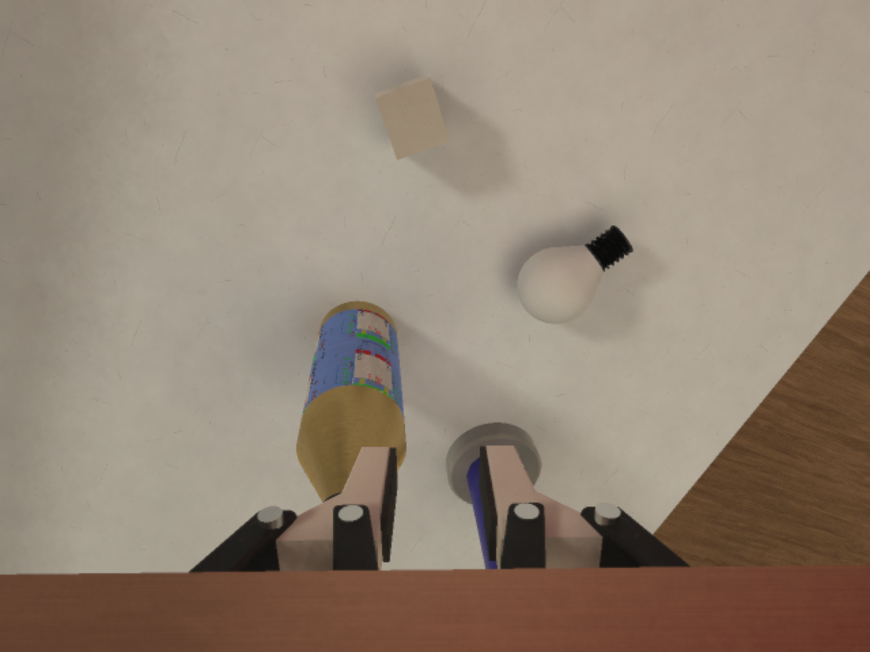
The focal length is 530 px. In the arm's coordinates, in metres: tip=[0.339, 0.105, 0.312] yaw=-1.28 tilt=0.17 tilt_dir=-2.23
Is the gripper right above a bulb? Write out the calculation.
Bulb: at (568, 276)
Going straight down, the gripper lands at: (394, 189)
Offset right in the image ≈ 0.118 m
Offset up in the image ≈ -0.054 m
Image right, in the arm's axes = (cos(yaw), sin(yaw)) = (cos(-1.28), sin(-1.28)) = (0.287, -0.958)
Image up, in the arm's axes = (-sin(yaw), cos(yaw)) = (0.958, 0.287)
Move = offset right × image right + offset up × image up = 0.118 × (0.287, -0.958) + (-0.054) × (0.958, 0.287) = (-0.018, -0.129) m
Goal = tip + move = (0.339, 0.105) + (-0.018, -0.129) = (0.321, -0.024) m
Length of the move = √((-0.018)² + (-0.129)²) = 0.130 m
Lined up (within 0.02 m)? 0.130 ≥ 0.02, so no
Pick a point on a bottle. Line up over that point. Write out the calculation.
Bottle: at (351, 395)
Going straight down, the gripper lands at: (394, 189)
Offset right in the image ≈ -0.035 m
Offset up in the image ≈ -0.088 m
Image right, in the arm's axes = (cos(yaw), sin(yaw)) = (cos(-1.28), sin(-1.28)) = (0.287, -0.958)
Image up, in the arm's axes = (-sin(yaw), cos(yaw)) = (0.958, 0.287)
Move = offset right × image right + offset up × image up = -0.035 × (0.287, -0.958) + (-0.088) × (0.958, 0.287) = (-0.094, 0.008) m
Goal = tip + move = (0.339, 0.105) + (-0.094, 0.008) = (0.245, 0.113) m
Length of the move = √((-0.094)² + 0.008²) = 0.094 m
Already lined up (within 0.02 m)? 0.094 ≥ 0.02, so no
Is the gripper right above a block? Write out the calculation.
Block: at (412, 117)
Going straight down, the gripper lands at: (394, 189)
Offset right in the image ≈ 0.012 m
Offset up in the image ≈ 0.054 m
Image right, in the arm's axes = (cos(yaw), sin(yaw)) = (cos(-1.28), sin(-1.28)) = (0.287, -0.958)
Image up, in the arm's axes = (-sin(yaw), cos(yaw)) = (0.958, 0.287)
Move = offset right × image right + offset up × image up = 0.012 × (0.287, -0.958) + 0.054 × (0.958, 0.287) = (0.055, 0.004) m
Goal = tip + move = (0.339, 0.105) + (0.055, 0.004) = (0.394, 0.109) m
Length of the move = √(0.055² + 0.004²) = 0.055 m
Lined up (within 0.02 m)? 0.055 ≥ 0.02, so no
